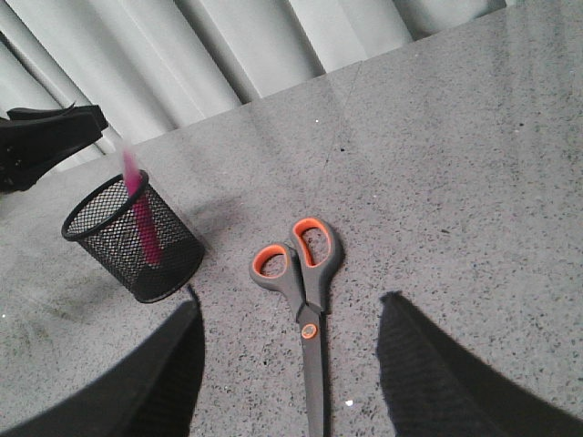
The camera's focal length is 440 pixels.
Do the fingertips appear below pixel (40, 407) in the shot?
no
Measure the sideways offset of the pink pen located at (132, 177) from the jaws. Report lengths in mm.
149 left
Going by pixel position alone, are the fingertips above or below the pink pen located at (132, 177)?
below
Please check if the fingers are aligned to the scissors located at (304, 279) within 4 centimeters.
no
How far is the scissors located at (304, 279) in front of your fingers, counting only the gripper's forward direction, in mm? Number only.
192
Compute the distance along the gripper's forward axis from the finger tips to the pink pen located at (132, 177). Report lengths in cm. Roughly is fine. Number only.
31
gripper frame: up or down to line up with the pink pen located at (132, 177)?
down
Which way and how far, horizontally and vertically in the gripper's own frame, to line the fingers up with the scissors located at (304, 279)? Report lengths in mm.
9 right, then 95 down
